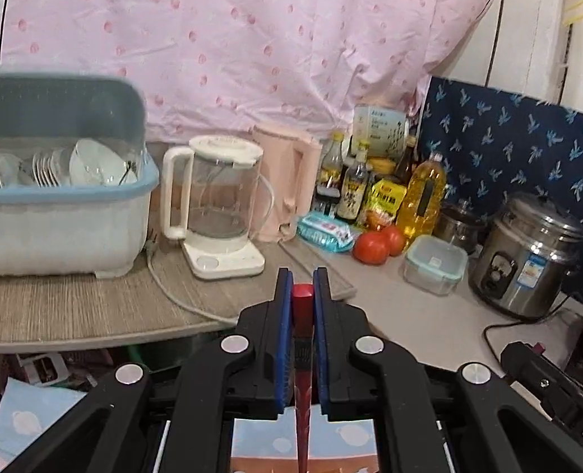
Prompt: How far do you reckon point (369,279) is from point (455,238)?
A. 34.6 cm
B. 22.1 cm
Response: A. 34.6 cm

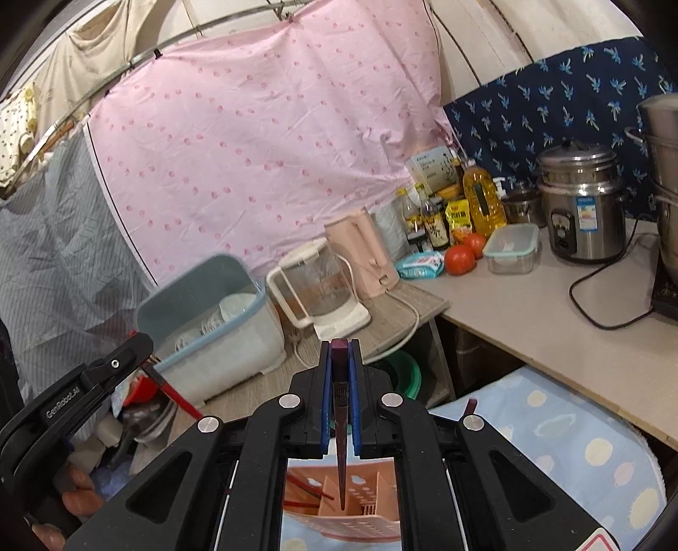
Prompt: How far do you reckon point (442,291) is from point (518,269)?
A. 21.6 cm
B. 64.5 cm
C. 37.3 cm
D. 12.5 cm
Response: A. 21.6 cm

